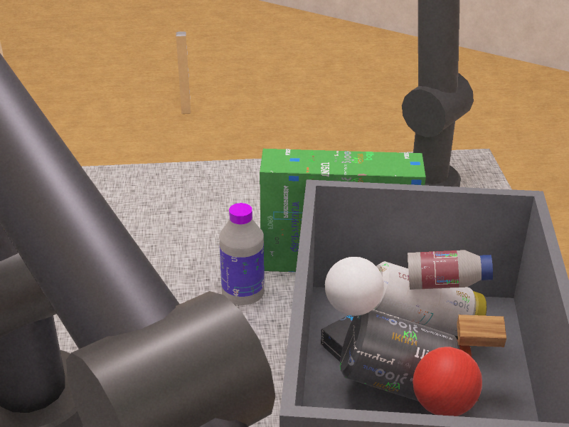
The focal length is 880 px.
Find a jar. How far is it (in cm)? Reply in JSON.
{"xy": [389, 351], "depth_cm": 97.6}
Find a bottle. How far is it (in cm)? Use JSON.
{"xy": [242, 257], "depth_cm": 113.9}
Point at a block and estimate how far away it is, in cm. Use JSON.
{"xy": [481, 331], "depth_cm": 99.7}
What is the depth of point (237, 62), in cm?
363.0
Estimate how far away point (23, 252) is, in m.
0.68
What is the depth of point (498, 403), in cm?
103.9
